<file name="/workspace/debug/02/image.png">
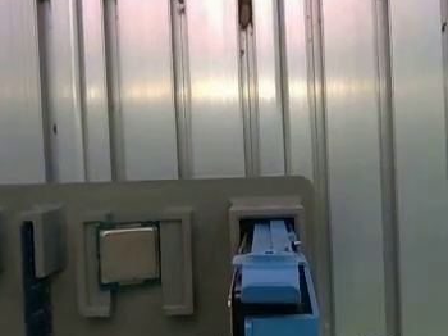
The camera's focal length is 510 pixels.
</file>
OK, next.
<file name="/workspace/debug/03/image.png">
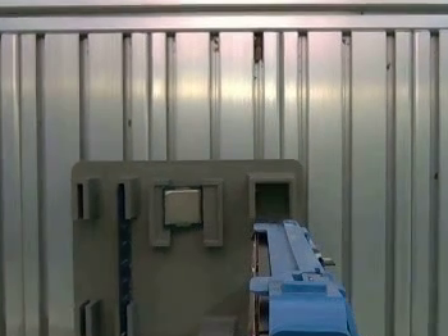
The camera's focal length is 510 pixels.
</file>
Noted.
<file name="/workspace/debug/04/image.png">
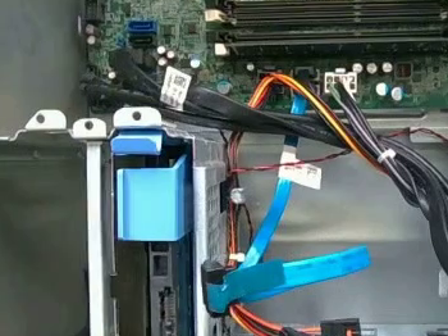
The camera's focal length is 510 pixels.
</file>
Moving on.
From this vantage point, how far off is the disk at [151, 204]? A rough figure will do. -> approx. 19 cm
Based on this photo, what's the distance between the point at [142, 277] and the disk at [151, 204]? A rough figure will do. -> approx. 3 cm
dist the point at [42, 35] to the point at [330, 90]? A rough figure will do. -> approx. 16 cm
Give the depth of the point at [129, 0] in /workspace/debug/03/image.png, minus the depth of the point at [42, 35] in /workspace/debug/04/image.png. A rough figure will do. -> 20 cm
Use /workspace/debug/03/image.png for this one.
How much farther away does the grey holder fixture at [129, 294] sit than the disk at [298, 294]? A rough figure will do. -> approx. 33 cm
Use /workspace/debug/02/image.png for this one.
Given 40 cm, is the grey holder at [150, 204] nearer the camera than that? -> yes
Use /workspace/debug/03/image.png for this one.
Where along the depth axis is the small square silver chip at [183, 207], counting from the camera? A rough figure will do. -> approx. 45 cm
